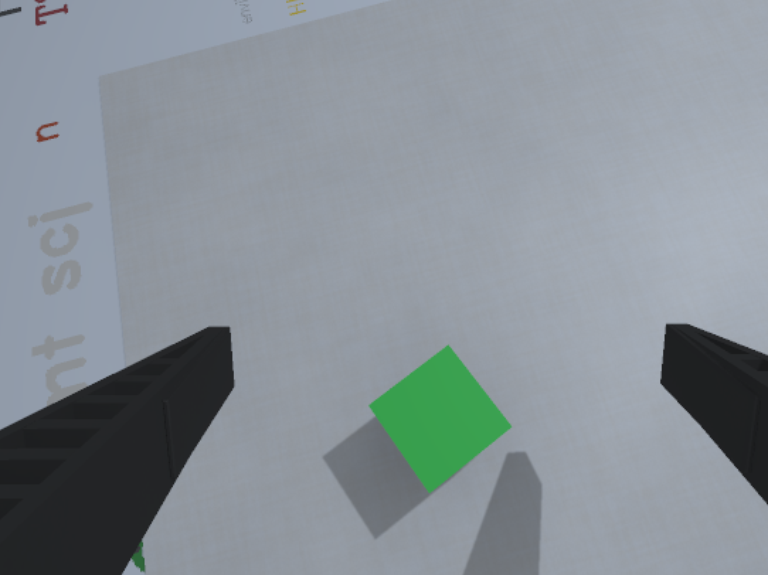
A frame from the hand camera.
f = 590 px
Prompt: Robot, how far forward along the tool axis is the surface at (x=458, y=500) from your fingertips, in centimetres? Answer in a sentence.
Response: The remaining forward travel before the fingers are even with the surface at (x=458, y=500) is 3.2 cm.

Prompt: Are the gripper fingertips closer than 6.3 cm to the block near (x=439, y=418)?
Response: yep

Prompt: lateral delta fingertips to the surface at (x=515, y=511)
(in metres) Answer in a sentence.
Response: Seen from the wrist camera, the surface at (x=515, y=511) is offset from the fingertips by 0.025 m to the right.

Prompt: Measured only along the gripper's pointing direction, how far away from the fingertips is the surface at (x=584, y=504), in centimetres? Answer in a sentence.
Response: Along where the gripper points, the separation between its tips and the surface at (x=584, y=504) is 2.9 cm.

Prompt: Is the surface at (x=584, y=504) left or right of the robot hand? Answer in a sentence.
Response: From the hand's current position, the surface at (x=584, y=504) is to the right.

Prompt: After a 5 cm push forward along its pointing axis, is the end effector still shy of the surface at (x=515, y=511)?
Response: nope

